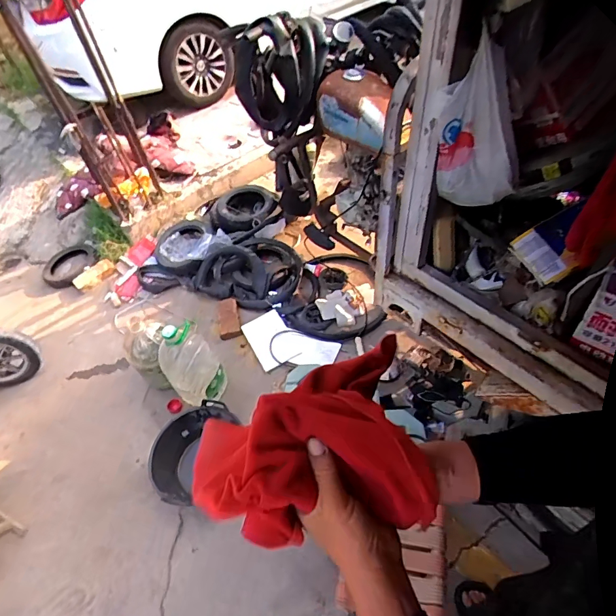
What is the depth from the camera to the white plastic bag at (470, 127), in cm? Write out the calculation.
Opposite edges: (485, 26), (491, 205)
Actual size across the view ≈ 42.8 cm
Apparent size = √((491 − 485)² + (205 − 26)²) = 179 px
Focal length ≈ 400 px
Depth = focal length × actual size / apparent size = 400 × 42.8 / 179 = 95.6 cm
